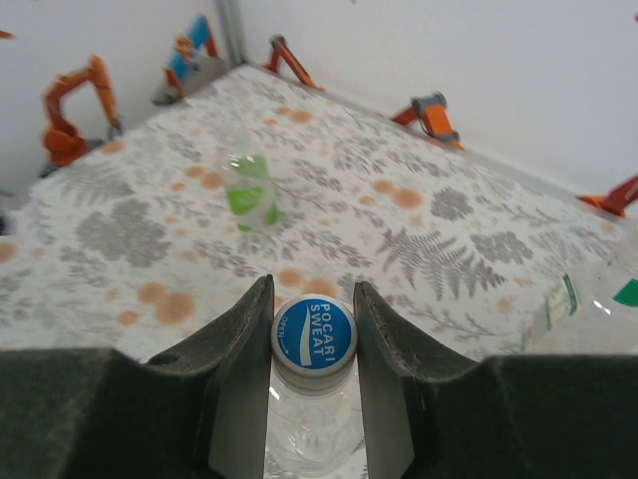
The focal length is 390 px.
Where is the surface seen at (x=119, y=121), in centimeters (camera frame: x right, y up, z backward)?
(-38.9, 22.5, -75.0)

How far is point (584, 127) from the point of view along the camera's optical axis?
0.502 meters

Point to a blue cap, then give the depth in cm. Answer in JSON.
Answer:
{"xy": [313, 335], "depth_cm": 12.7}

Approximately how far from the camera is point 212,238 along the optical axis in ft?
1.743

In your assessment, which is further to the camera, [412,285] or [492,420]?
[412,285]

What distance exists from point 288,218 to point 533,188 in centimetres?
35.3

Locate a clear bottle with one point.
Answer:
(311, 424)

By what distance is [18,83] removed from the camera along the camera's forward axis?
60.0cm

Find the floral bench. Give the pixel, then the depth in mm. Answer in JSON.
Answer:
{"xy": [449, 239], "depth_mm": 507}

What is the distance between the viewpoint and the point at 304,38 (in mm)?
730

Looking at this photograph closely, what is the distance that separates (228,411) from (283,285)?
1.336 feet

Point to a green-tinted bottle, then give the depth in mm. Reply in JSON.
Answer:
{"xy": [249, 195], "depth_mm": 456}

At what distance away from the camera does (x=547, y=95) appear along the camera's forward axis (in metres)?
0.509

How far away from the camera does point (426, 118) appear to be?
2.165ft

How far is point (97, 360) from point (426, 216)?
1.725 feet

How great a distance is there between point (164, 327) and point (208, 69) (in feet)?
2.022

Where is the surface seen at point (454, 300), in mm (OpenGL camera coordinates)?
(153, -72, -451)

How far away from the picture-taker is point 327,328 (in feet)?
0.422

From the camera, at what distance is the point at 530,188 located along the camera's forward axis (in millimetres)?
558

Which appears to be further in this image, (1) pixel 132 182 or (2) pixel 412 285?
(1) pixel 132 182

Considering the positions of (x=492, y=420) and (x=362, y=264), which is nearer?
(x=492, y=420)
